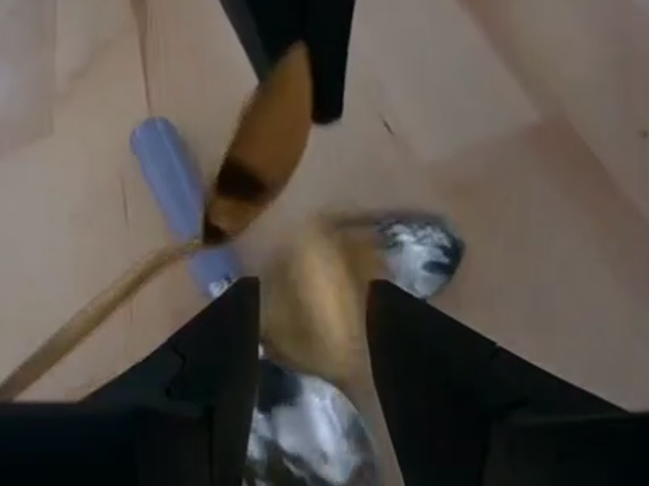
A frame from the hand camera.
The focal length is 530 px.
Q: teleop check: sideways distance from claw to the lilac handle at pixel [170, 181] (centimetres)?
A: 4.7 left
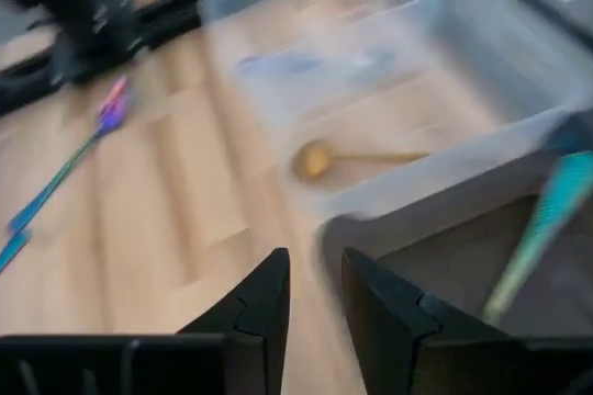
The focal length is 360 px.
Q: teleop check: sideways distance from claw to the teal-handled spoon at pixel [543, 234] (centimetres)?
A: 15.1 right
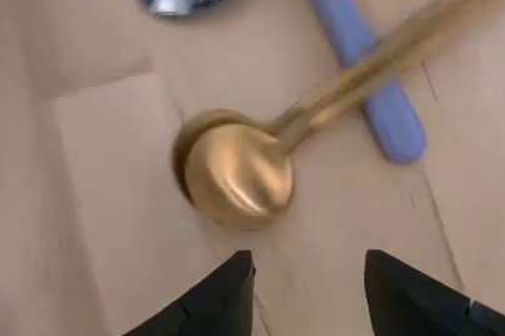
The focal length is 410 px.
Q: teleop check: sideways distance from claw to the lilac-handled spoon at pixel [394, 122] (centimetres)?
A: 3.5 right
